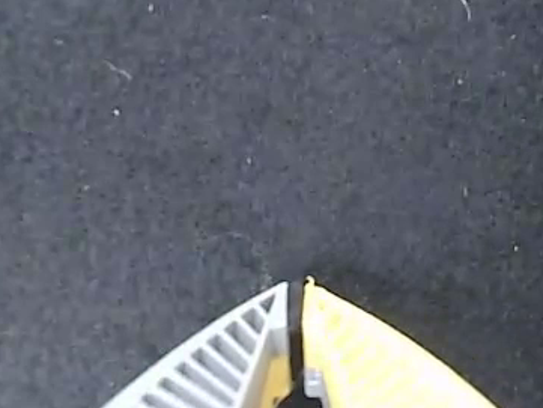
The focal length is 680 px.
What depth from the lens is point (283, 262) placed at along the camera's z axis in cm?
12.9

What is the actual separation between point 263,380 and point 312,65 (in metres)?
0.059

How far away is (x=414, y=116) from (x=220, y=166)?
0.038m

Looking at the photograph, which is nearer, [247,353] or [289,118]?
[247,353]

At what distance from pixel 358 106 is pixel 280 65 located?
0.055 ft

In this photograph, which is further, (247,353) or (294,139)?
(294,139)

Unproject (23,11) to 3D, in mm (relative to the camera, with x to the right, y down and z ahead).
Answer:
(-46, -36, 132)

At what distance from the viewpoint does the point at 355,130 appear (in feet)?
0.426

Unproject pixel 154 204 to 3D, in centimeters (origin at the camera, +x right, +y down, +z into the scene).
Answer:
(-2.2, 0.0, 13.0)

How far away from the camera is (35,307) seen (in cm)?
13.0

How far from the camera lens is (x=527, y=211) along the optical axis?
129 mm

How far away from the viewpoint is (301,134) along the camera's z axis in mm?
130

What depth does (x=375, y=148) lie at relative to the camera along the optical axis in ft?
0.426

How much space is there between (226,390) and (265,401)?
0.011 metres

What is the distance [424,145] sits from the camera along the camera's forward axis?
0.425 feet

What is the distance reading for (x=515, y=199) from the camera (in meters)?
0.129

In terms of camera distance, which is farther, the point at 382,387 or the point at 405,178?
the point at 405,178

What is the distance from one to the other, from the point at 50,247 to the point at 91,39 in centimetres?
3.9

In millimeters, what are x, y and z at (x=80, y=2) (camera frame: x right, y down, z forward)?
(-35, -38, 132)

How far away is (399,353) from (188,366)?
0.105 feet

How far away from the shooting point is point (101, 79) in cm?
13.1
